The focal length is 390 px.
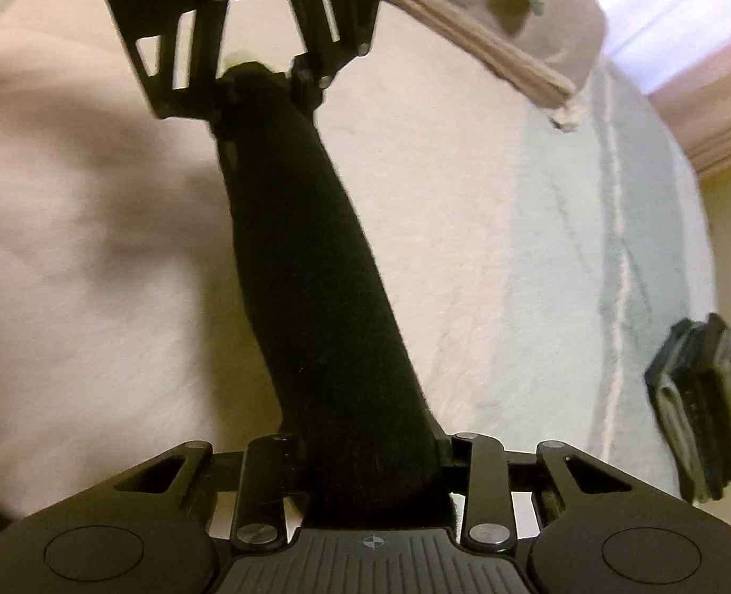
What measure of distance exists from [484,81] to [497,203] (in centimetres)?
19.9

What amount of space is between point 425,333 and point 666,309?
1.644 ft

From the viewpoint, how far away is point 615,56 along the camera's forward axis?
1272 mm

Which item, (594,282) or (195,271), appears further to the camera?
(594,282)

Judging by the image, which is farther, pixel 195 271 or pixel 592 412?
pixel 592 412

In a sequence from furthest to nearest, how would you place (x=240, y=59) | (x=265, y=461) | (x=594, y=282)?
(x=594, y=282) > (x=240, y=59) > (x=265, y=461)

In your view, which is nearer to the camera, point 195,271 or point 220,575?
point 220,575

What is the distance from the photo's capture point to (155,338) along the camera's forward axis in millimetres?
243

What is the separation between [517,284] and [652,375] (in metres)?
0.317

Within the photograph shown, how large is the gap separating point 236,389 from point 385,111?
30.1 cm

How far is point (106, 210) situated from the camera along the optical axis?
24.4 centimetres

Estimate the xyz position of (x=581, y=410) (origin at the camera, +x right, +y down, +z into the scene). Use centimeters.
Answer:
(25.0, 12.6, 39.7)

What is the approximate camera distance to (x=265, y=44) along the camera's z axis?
0.338 metres

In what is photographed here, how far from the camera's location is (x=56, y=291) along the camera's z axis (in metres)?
0.217

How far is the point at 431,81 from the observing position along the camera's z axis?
0.418 m

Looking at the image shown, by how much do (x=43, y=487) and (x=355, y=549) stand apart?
10.55 inches

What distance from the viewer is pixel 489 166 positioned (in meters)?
0.420

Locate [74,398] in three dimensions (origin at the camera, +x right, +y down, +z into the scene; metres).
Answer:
(-0.196, 0.064, 0.207)

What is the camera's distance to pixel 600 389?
0.419 m

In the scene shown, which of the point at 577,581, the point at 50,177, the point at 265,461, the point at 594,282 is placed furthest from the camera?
the point at 594,282

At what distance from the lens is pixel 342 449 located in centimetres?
8.6

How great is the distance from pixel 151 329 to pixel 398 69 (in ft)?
1.220

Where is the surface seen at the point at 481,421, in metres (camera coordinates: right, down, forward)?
(0.106, 0.111, 0.337)
